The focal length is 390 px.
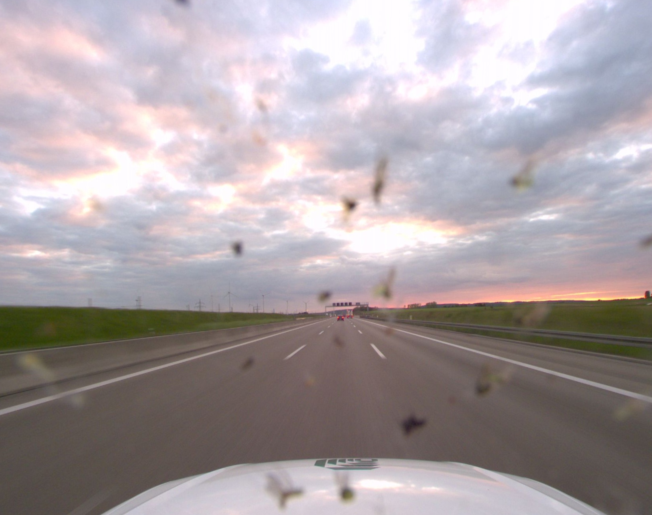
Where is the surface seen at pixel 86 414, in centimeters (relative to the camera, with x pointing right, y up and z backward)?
(-380, -247, -602)

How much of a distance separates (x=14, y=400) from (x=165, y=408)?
11.0 ft

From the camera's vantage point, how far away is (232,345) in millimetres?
19864

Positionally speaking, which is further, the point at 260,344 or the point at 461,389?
the point at 260,344

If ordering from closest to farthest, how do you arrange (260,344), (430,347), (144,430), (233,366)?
1. (144,430)
2. (233,366)
3. (430,347)
4. (260,344)

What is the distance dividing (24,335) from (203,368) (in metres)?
33.7

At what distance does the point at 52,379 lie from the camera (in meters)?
9.03

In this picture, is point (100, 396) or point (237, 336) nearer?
point (100, 396)

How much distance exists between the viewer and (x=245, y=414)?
5.65m

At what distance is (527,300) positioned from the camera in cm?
2585

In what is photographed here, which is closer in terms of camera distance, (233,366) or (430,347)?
(233,366)

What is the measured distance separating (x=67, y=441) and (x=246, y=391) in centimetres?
339

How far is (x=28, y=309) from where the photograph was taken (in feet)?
136

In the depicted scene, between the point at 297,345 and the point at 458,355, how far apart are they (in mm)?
8484

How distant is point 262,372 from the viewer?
10095mm

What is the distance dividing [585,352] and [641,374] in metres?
5.19

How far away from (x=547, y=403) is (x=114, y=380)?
31.3 feet

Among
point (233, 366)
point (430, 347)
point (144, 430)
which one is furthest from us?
point (430, 347)

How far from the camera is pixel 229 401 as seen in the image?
21.7ft

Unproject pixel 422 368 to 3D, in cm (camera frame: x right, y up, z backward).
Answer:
(264, -299, -1015)

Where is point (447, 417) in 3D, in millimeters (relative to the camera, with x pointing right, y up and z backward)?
(1753, -2262, -5230)

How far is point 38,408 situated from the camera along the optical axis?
6575 mm

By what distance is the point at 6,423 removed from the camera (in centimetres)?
561
